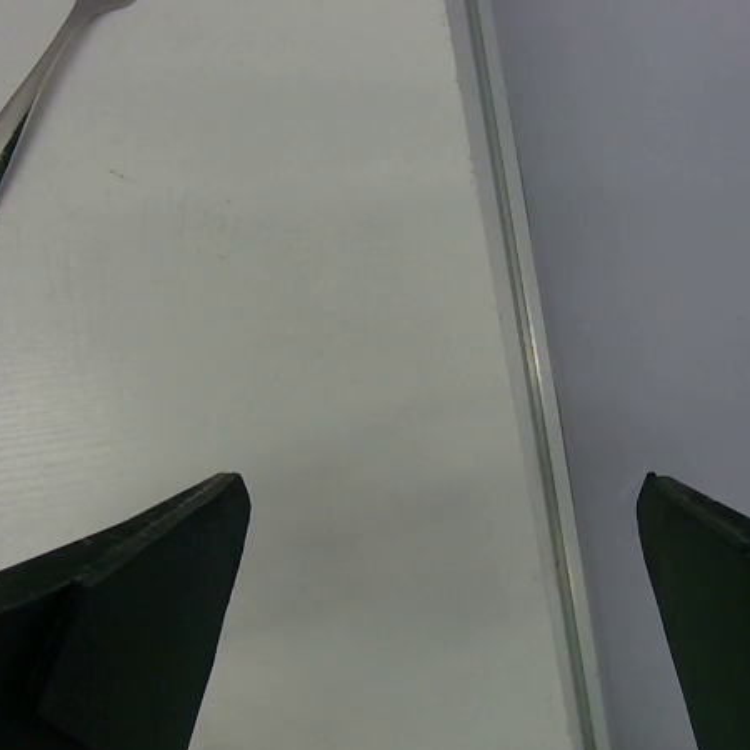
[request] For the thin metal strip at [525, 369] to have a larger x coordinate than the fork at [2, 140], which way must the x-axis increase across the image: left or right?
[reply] Right
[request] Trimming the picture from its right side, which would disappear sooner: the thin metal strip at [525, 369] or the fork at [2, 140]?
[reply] The thin metal strip
